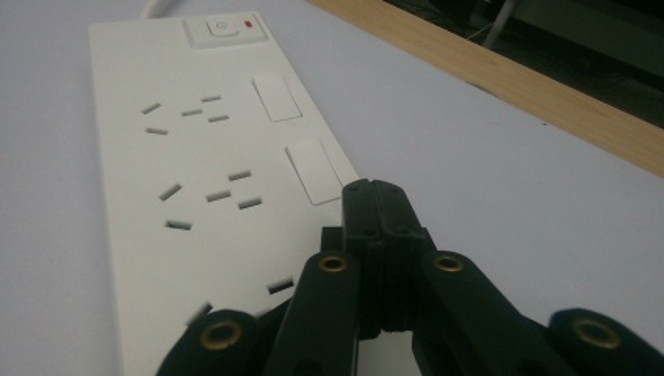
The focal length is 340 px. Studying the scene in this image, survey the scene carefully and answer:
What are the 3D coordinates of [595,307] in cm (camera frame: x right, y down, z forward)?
(10.6, 4.8, 13.6)

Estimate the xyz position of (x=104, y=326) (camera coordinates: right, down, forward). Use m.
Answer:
(-0.073, 0.045, 0.108)

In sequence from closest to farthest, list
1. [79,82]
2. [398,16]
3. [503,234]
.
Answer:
[503,234]
[79,82]
[398,16]

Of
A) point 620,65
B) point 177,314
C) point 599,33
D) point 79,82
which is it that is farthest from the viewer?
point 620,65

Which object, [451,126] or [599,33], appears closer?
[451,126]

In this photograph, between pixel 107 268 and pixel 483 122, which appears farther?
pixel 483 122

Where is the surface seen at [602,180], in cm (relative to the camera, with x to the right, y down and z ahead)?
(14.6, -0.4, 18.2)

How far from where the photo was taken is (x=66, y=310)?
109 mm

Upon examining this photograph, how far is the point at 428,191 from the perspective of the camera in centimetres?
16.1

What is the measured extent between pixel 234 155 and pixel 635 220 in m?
0.19

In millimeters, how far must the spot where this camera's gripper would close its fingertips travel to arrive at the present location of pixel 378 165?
58

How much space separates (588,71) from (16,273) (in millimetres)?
2054

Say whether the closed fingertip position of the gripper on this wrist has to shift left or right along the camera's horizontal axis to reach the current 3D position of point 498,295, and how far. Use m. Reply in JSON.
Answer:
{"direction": "right", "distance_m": 0.021}

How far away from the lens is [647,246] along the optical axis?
0.520ft

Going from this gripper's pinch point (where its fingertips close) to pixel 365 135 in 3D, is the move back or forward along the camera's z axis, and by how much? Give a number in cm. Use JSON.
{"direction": "forward", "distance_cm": 6.6}

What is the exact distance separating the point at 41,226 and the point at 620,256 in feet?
0.79

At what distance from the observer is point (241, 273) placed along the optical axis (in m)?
0.10

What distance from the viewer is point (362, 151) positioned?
0.17 m

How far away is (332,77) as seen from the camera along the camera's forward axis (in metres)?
0.20

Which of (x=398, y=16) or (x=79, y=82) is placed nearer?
(x=79, y=82)

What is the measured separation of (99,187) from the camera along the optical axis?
139 mm

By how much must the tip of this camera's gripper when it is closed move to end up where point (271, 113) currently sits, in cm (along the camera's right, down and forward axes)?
(-3.4, -3.7, 3.0)

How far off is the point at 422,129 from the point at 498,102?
0.211 feet

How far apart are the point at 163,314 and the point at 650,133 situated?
329mm

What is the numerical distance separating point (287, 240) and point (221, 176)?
0.03 meters

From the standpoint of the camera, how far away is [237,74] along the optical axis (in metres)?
0.15

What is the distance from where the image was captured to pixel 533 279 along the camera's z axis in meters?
0.14
